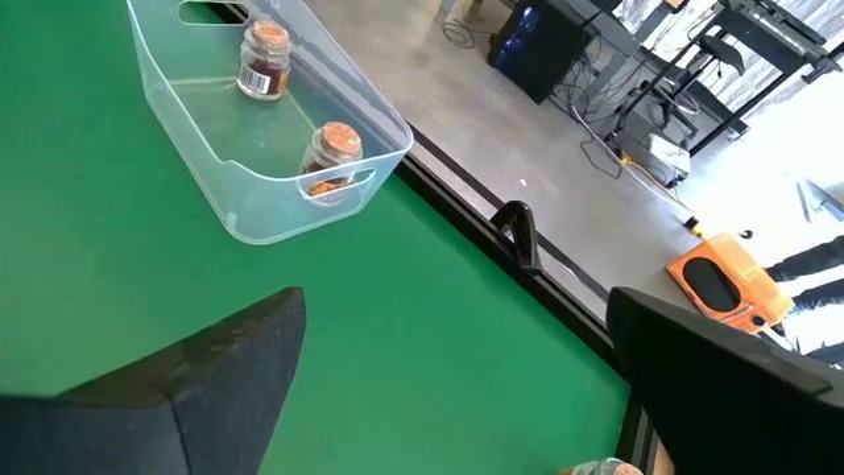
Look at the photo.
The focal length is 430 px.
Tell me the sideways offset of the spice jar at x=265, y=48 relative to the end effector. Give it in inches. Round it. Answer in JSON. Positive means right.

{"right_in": -6}

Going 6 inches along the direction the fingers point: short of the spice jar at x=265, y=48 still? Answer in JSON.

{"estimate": true}

